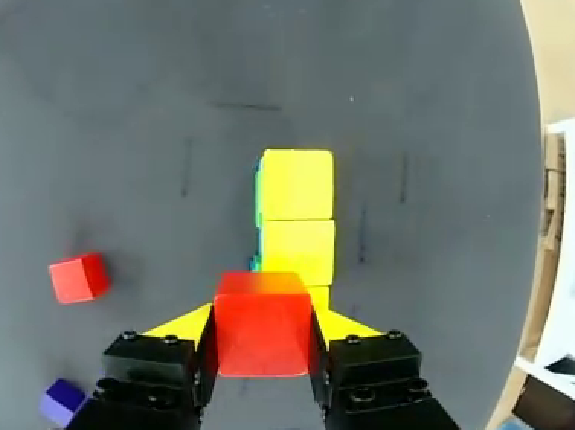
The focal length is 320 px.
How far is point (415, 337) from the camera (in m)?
0.23
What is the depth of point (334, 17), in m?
0.23
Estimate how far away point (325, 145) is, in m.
0.23
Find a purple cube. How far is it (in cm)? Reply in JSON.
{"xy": [61, 400], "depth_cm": 18.3}
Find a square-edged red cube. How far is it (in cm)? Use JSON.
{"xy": [78, 278], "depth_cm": 18.2}
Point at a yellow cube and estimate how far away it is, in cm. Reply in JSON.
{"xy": [299, 247], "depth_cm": 13.7}
